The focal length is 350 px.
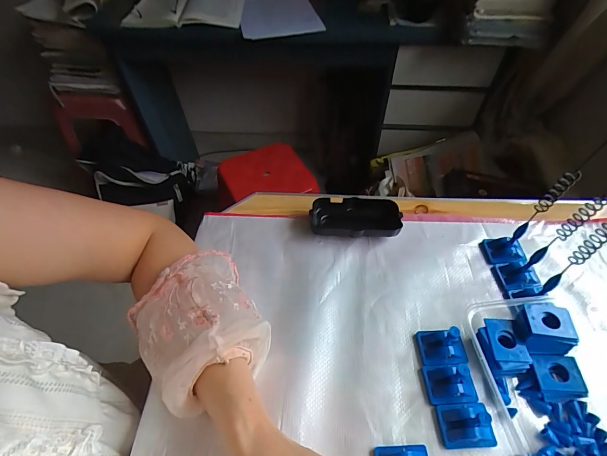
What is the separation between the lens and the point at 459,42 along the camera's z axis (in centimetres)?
91.6

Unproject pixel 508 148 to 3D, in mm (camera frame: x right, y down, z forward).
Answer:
(628, -242, 1064)

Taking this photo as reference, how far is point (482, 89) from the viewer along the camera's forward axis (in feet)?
3.705

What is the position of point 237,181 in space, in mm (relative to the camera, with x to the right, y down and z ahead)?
(-229, -161, 1214)

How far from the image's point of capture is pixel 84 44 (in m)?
1.119

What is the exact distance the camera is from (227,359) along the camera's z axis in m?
0.281

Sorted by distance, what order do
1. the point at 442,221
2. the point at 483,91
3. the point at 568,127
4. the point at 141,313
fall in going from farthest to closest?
the point at 483,91, the point at 568,127, the point at 442,221, the point at 141,313

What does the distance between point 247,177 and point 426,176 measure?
24.12 inches

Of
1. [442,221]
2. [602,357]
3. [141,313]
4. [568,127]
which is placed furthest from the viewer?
[568,127]

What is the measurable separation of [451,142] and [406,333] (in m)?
1.050

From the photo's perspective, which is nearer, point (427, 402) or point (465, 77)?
point (427, 402)

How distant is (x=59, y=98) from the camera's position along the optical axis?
4.192 feet

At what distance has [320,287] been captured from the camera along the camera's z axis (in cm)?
39.4

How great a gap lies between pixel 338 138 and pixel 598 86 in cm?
84.1

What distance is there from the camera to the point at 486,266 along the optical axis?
418mm

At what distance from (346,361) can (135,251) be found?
234 mm

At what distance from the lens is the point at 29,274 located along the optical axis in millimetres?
290

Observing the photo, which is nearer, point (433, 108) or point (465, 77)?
point (465, 77)

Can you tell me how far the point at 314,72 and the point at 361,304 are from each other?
914 millimetres

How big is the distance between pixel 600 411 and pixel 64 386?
0.455 m

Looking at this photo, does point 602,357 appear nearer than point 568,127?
Yes

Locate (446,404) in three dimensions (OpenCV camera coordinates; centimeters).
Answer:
(12.9, 16.0, 31.4)

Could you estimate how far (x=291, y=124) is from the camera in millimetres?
1504
